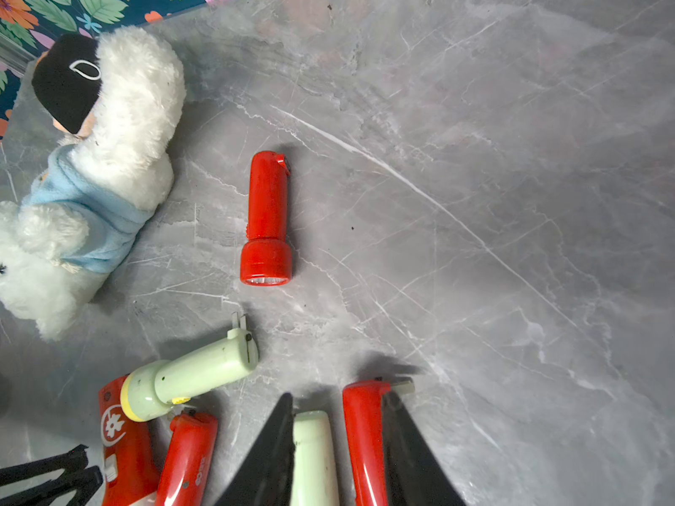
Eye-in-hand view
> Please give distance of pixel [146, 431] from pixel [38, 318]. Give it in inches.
6.1 in
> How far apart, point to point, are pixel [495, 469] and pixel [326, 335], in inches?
5.8 in
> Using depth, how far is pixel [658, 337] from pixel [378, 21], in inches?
13.8 in
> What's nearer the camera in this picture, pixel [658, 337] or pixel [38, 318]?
pixel [658, 337]
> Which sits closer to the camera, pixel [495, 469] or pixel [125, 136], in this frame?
pixel [495, 469]
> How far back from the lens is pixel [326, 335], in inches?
10.0 in
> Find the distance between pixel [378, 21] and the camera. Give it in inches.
12.1 in
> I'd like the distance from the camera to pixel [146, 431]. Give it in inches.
10.8 in
